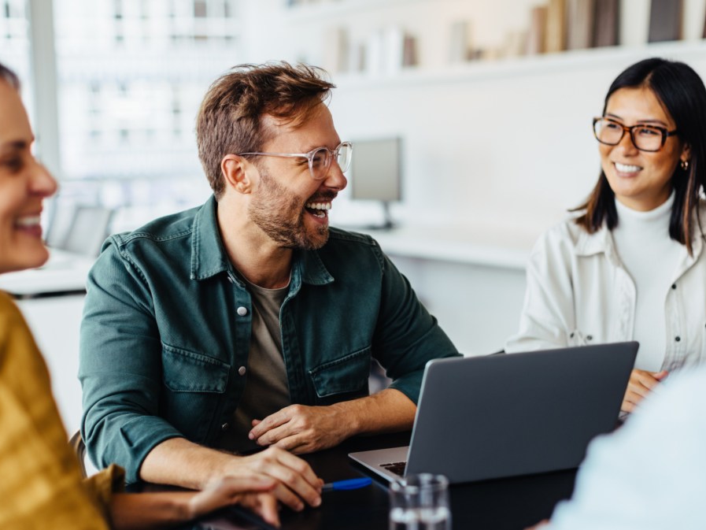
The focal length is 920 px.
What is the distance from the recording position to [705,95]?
7.53 feet

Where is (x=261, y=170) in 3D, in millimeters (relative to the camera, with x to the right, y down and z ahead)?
(-191, -198, 1940)

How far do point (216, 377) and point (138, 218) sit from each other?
4.96 meters

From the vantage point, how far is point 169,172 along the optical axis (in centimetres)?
692

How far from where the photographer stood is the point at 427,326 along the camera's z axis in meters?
2.05

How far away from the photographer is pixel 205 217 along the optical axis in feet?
6.27

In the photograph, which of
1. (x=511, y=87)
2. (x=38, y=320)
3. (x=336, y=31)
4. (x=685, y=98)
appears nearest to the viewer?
(x=685, y=98)

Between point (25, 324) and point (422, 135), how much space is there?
14.4ft

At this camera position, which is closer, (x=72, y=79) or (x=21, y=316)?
(x=21, y=316)

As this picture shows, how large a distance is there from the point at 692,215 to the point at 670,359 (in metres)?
0.37

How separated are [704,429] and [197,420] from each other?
47.2 inches

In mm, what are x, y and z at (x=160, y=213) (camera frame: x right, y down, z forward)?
(-1389, -369, 6700)

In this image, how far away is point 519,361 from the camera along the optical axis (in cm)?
134

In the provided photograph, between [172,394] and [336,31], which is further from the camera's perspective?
[336,31]

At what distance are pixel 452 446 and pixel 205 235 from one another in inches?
29.5

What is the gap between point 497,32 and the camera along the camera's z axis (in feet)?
15.5

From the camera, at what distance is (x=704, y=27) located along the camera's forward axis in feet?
12.0

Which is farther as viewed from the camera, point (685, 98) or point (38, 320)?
point (38, 320)

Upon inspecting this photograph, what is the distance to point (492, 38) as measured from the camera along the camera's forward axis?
4.75m

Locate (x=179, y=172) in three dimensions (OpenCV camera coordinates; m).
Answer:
(-1.30, -0.69, 6.95)

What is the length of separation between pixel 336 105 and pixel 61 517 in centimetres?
519

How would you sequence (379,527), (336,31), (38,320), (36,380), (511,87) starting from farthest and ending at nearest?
(336,31)
(511,87)
(38,320)
(379,527)
(36,380)

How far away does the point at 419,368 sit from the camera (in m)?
2.01
